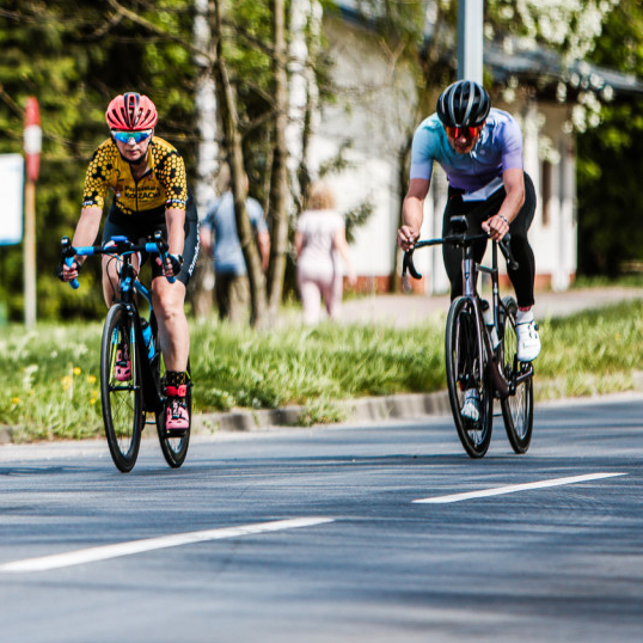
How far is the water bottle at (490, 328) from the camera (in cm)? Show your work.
Edges: (485, 298), (492, 351)
True size ≈ 29.9 cm
Size in the image = √((492 − 485)² + (351 − 298)²) = 53 px
Focal length ≈ 3350 px
Depth = focal length × true size / size in the image = 3350 × 29.9 / 53 = 1889.9 cm
